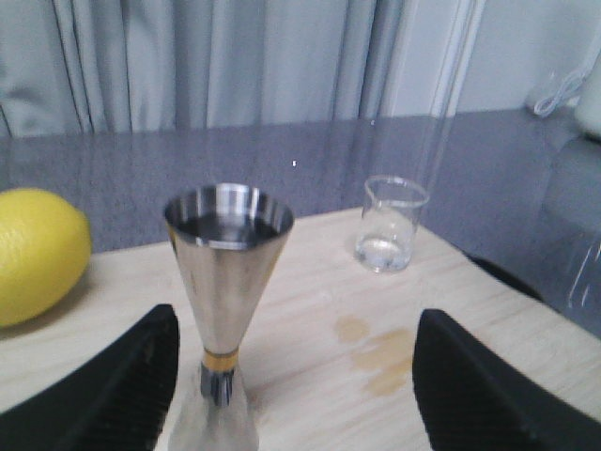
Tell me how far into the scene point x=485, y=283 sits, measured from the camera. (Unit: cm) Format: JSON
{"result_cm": 37.0}
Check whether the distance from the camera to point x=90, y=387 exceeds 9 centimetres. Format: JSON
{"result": false}
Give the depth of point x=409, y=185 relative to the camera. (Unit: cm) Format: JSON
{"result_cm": 36.7}
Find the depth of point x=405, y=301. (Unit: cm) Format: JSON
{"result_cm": 33.3}
